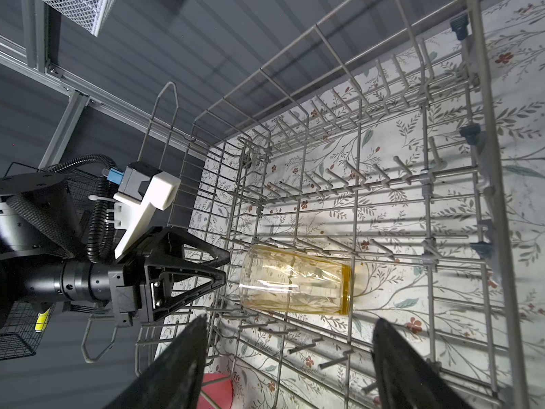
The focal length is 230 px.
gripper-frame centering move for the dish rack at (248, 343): 8 cm to the left; 32 cm down.
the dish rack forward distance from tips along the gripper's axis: 21 cm.
